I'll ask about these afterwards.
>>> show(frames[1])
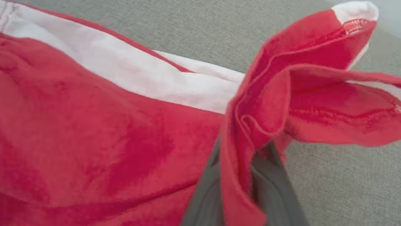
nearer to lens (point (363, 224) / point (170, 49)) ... Point (363, 224).
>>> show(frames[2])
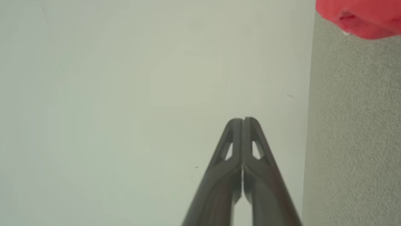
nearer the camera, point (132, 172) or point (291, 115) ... Point (291, 115).
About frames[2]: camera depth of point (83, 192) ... 70.8 centimeters.
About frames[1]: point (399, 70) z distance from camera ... 25.9 centimeters.
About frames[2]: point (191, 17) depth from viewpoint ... 56.2 centimeters.
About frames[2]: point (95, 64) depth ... 62.2 centimeters.
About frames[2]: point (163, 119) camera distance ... 64.6 centimeters.
